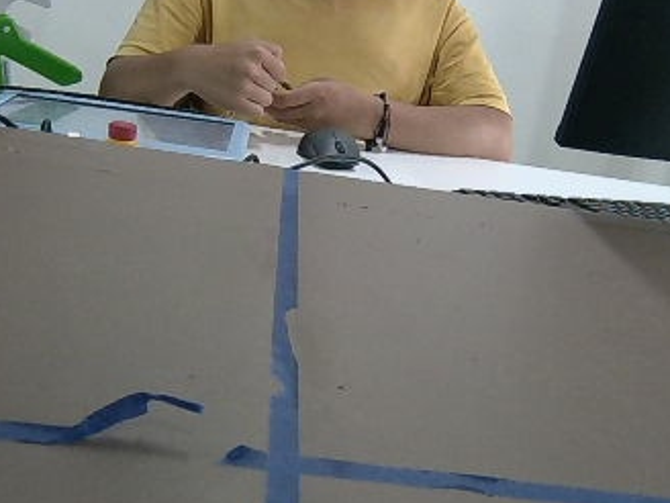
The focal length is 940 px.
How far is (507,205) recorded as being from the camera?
671mm

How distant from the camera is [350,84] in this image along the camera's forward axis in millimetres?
1297

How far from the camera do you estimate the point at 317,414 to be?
1.081 ft

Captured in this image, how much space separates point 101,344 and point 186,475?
91 millimetres

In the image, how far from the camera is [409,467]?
0.998 feet

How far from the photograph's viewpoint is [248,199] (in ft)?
1.89

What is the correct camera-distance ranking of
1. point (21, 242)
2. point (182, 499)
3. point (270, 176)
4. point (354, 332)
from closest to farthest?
1. point (182, 499)
2. point (354, 332)
3. point (21, 242)
4. point (270, 176)

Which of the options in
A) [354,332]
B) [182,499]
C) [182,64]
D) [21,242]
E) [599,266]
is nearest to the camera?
[182,499]

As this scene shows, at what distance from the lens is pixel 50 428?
0.958 feet

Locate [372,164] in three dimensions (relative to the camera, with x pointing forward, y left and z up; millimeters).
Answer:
(1197, -48, 110)

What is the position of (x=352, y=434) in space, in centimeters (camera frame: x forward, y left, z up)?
(31.9, -0.6, -6.2)

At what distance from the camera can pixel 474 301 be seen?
1.537ft

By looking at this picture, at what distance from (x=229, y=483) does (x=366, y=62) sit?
1217 millimetres

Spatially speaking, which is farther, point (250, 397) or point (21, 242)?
point (21, 242)

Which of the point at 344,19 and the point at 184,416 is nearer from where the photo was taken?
the point at 184,416

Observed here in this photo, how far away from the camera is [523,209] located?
26.21 inches

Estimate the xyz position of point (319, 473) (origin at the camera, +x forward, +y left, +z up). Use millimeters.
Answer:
(293, 5, -69)

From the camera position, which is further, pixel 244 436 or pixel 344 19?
pixel 344 19

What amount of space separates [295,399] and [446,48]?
4.006 feet

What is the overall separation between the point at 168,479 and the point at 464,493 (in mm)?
92

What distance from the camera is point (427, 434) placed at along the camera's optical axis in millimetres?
327

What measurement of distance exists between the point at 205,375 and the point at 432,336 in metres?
0.12

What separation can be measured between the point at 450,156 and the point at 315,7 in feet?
1.04
